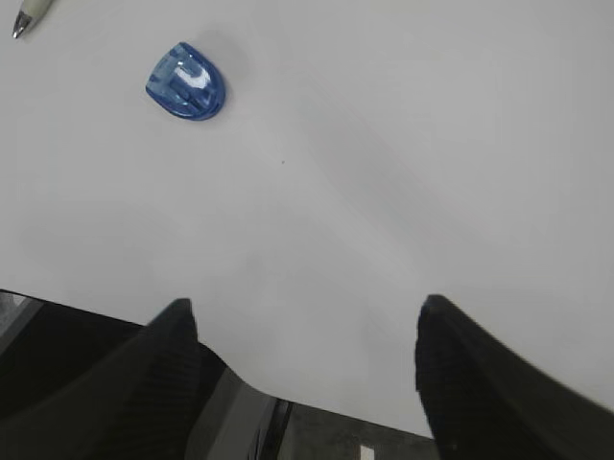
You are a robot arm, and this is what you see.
the blue sharpener at 187,80 lateral offset from jaws - 0.061 m to the left
axial distance tip to the blue sharpener at 187,80 - 0.171 m
